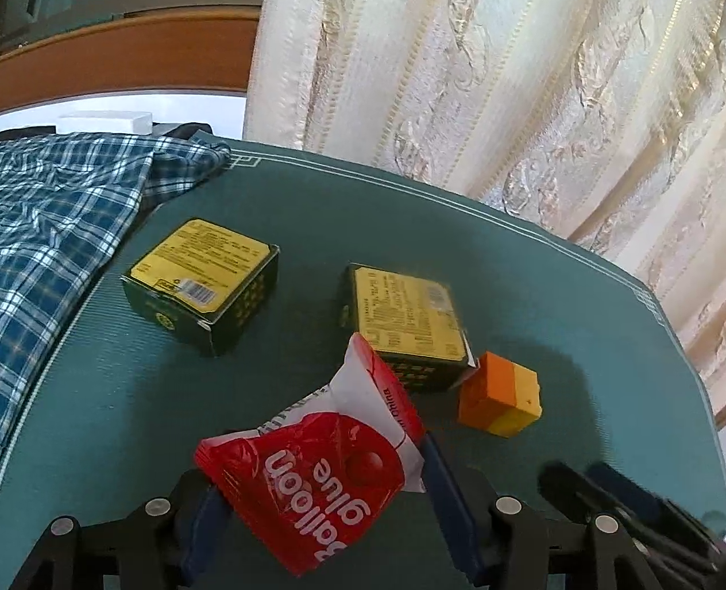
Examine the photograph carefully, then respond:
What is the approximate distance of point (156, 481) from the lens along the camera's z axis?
121 millimetres

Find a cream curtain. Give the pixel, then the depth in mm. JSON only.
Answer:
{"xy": [534, 84], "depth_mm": 336}

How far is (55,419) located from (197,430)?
8.1 centimetres

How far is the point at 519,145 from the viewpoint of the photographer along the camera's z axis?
38.7 centimetres

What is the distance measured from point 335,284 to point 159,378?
13.4 cm

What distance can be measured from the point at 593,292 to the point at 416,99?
1.040ft

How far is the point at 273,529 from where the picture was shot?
8.2 centimetres

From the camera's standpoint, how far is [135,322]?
177 millimetres

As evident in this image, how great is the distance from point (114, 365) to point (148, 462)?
0.061 metres

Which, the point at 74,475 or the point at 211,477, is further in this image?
the point at 74,475

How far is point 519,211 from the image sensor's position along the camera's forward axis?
458 mm

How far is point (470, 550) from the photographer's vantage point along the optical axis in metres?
0.062

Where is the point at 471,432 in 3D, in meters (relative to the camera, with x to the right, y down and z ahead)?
(0.065, 0.078, 0.189)

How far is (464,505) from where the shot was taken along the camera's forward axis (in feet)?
0.238

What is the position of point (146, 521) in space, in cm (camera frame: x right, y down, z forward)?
(-5.0, 5.1, 5.8)

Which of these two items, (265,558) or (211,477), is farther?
(265,558)

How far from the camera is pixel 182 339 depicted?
0.565 feet

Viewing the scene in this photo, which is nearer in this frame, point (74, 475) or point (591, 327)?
point (74, 475)
